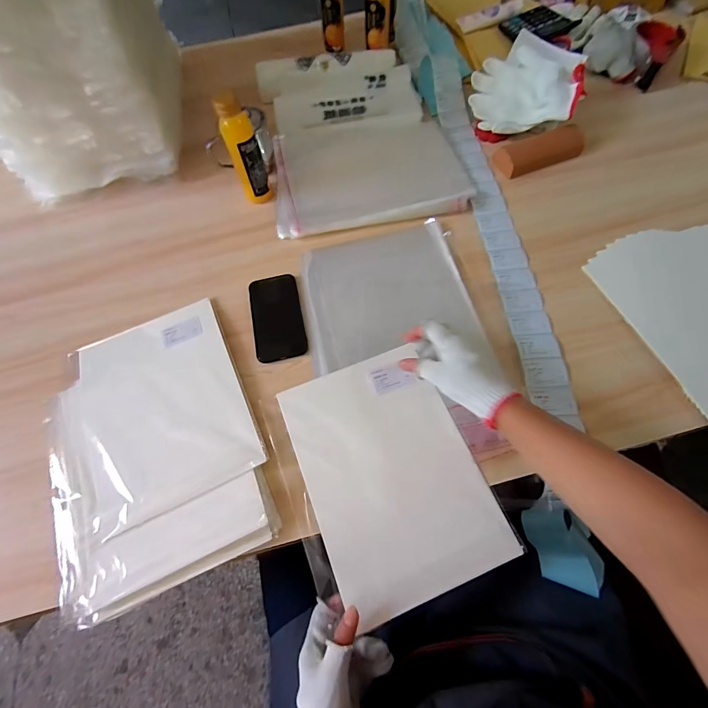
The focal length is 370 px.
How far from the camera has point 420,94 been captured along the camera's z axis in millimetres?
778

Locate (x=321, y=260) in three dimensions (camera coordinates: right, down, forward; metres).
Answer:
(-0.055, -0.156, 0.620)

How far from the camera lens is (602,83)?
0.772m

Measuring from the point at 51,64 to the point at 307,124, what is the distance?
0.406 meters

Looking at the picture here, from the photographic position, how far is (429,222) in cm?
62.7

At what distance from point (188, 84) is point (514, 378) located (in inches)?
37.66

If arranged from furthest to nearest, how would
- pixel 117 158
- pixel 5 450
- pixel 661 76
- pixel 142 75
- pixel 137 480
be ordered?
pixel 661 76 > pixel 117 158 > pixel 142 75 > pixel 5 450 > pixel 137 480

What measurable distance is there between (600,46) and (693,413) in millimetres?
740

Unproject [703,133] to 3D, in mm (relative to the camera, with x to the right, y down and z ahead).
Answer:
(736, -465, 780)

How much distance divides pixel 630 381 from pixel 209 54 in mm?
1048

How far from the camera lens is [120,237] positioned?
28.91 inches

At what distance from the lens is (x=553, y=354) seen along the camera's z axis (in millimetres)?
516

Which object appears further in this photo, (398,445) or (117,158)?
(117,158)

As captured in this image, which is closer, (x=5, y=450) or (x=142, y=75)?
(x=5, y=450)

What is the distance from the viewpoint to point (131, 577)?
418 mm

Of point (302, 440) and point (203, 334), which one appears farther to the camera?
point (203, 334)

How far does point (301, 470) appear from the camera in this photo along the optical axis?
1.544ft

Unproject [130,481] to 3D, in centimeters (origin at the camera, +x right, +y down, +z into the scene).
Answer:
(-28.2, 16.0, 46.6)

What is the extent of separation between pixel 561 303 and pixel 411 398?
0.273 meters

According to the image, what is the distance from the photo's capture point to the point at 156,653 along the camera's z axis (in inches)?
40.92

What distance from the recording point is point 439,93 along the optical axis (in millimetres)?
752

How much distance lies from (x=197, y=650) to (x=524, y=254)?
1304 mm

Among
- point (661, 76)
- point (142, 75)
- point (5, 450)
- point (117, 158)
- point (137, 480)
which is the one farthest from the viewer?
point (661, 76)
